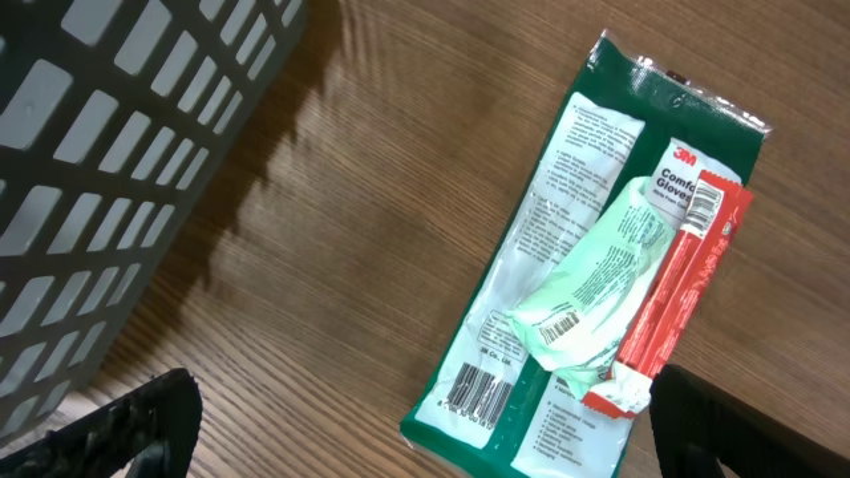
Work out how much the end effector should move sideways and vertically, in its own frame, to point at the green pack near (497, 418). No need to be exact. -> It's 0.04 meters to the right and 0.15 meters down.
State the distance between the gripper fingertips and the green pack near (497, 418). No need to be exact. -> About 0.20 meters from the green pack near (497, 418).
